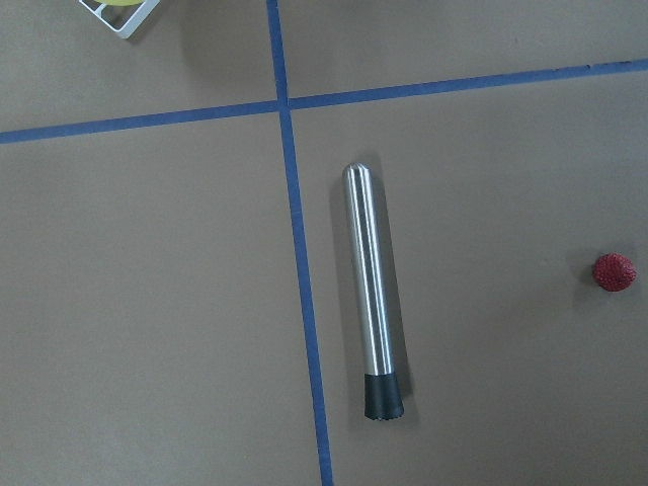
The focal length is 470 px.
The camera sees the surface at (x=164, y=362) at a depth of three hundred ninety-nine millimetres.
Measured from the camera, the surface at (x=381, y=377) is three hundred seventy-six millimetres away.
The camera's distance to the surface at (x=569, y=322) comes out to four hundred one millimetres.
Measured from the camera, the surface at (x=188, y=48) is four hundred four millimetres away.
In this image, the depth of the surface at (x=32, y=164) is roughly four hundred two millimetres.
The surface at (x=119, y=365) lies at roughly three hundred ninety-nine millimetres from the camera.
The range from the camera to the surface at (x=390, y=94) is four hundred five millimetres.
